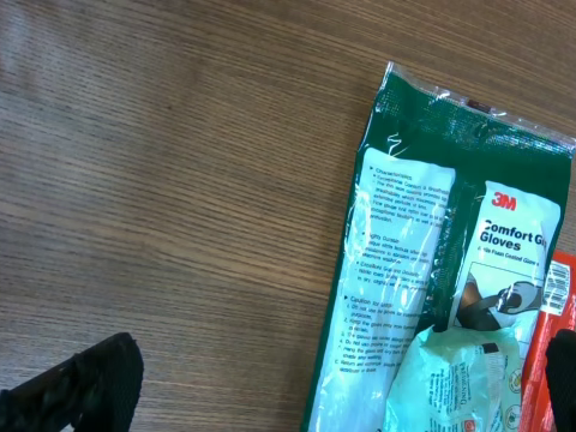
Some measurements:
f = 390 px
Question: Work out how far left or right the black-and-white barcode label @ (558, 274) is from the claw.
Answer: Just about 13.2 centimeters to the right.

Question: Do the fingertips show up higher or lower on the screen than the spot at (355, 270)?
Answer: In the picture, the fingertips appear lower than the spot at (355, 270).

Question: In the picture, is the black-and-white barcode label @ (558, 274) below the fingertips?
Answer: No.

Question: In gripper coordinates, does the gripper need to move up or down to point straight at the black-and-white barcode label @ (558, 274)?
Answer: Shift down.

